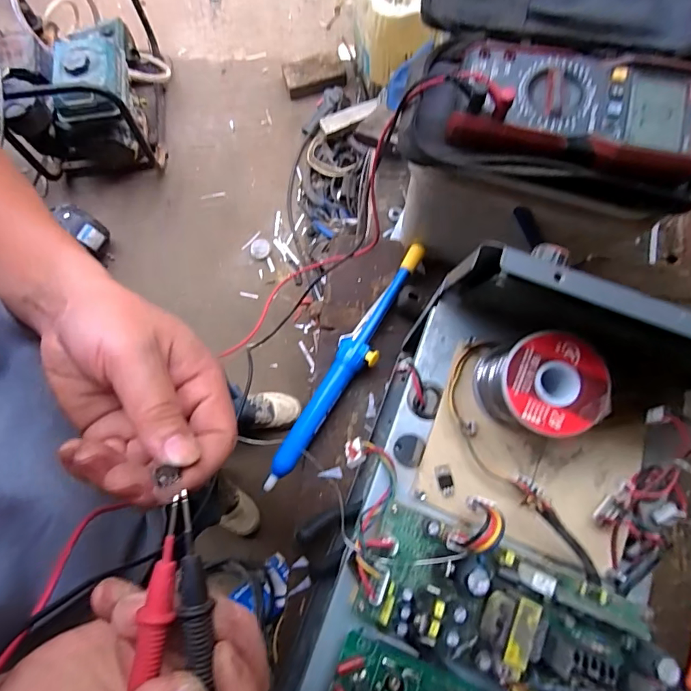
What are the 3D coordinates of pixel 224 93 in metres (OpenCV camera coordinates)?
(-0.397, -0.825, 1.422)

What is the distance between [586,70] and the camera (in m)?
0.320

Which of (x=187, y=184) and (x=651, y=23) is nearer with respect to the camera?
(x=651, y=23)

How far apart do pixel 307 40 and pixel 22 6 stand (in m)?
0.919

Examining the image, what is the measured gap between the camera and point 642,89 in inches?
12.82

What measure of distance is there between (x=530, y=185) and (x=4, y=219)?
35.5 centimetres

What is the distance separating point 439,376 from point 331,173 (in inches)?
46.01

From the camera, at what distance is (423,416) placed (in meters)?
0.337

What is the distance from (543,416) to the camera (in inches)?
10.67

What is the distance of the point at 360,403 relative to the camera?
0.507m

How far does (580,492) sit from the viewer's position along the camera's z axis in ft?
1.048

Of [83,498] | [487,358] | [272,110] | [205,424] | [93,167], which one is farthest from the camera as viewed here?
[272,110]

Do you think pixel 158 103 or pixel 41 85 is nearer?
pixel 41 85

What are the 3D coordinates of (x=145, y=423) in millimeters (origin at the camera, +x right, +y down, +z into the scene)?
(-87, 34, 189)

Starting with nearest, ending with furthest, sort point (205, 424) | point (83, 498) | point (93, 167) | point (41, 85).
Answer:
point (205, 424), point (83, 498), point (41, 85), point (93, 167)

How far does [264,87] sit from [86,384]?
151.7 centimetres

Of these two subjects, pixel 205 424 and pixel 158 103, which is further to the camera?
pixel 158 103

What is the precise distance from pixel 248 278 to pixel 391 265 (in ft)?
2.844

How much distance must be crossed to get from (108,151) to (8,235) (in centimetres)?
124.2

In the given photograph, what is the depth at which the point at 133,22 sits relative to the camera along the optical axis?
1686 millimetres

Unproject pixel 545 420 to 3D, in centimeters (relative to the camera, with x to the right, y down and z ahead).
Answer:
(11.6, 4.3, 27.1)

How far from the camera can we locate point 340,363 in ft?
1.613

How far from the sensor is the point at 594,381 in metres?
0.272
